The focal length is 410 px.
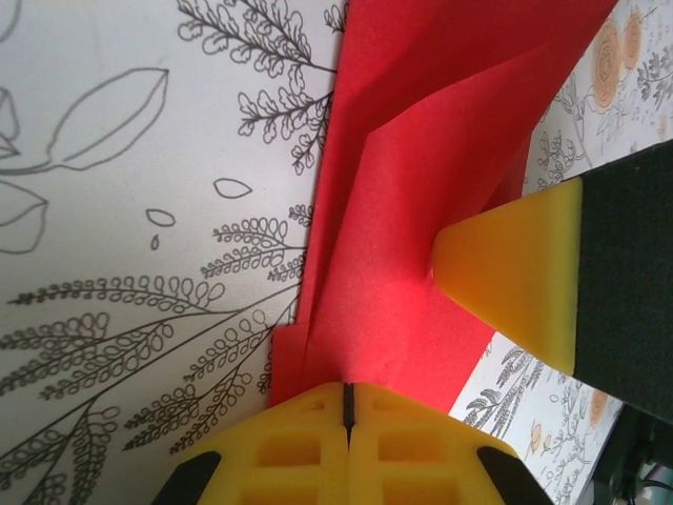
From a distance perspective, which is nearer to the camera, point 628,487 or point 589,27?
point 589,27

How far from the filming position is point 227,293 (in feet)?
0.240

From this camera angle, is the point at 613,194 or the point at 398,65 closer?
the point at 613,194

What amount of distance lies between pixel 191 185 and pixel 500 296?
0.203ft

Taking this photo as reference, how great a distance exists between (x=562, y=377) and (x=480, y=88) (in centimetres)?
16.5

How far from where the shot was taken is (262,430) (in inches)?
2.78

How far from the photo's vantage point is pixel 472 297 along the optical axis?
9.0 cm

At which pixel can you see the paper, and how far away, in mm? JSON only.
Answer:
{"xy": [421, 179], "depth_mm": 99}

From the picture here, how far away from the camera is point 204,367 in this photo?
72 millimetres

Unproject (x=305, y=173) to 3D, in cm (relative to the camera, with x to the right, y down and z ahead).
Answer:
(-0.7, -1.6, 8.1)

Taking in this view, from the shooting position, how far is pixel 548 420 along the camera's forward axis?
203 mm

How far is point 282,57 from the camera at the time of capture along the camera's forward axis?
7.4 centimetres

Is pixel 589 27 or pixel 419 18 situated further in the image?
pixel 589 27

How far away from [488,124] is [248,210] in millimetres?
74

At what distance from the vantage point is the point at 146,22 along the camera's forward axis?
0.058 m

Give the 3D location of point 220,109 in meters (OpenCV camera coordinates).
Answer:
(-0.020, -0.024, 0.067)

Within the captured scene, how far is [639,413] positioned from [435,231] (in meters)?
0.332

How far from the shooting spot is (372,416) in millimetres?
74
